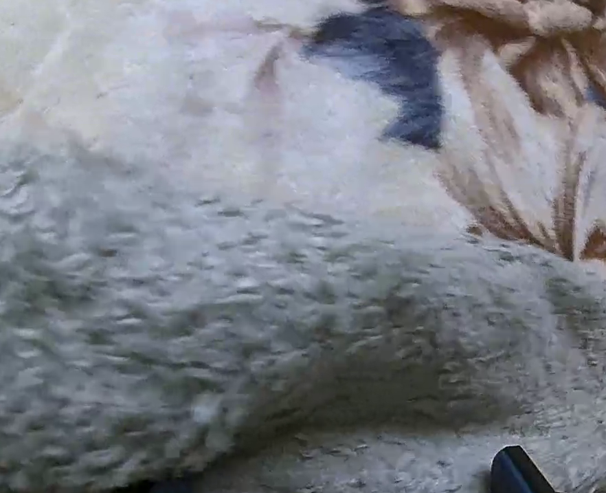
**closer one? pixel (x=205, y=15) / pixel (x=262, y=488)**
pixel (x=262, y=488)

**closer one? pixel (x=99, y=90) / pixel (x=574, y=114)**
pixel (x=99, y=90)

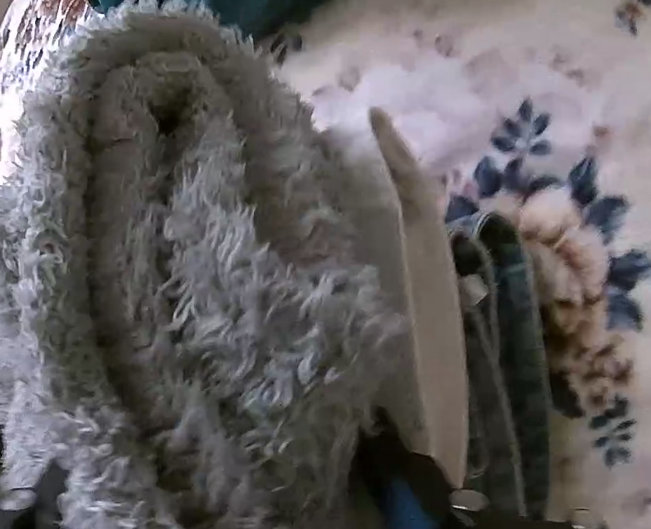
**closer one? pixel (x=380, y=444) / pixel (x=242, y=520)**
pixel (x=242, y=520)

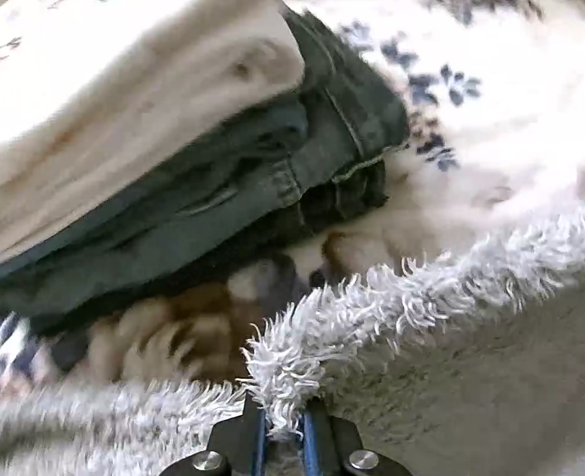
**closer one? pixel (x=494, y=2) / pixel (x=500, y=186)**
pixel (x=500, y=186)

